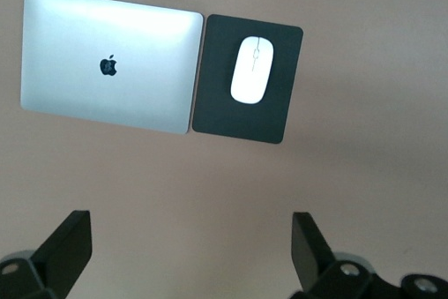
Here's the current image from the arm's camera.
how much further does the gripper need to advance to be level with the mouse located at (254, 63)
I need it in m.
Approx. 0.424 meters.
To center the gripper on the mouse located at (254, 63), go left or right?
My answer: right.
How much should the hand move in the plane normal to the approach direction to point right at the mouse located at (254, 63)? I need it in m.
Move 0.080 meters to the right and 0.088 meters up.
